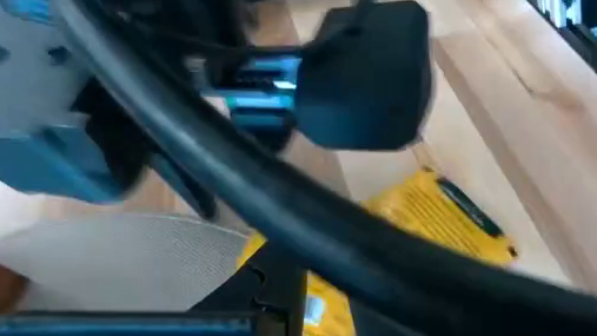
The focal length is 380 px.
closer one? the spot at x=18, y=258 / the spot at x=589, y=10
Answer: spot at x=18, y=258
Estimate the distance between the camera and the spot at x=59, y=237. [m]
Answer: 0.205
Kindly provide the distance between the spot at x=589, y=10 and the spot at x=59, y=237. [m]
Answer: 0.376
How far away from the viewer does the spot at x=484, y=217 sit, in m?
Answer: 0.187
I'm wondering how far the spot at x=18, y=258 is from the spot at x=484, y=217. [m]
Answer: 0.242
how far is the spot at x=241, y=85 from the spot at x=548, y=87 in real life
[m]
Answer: 0.210
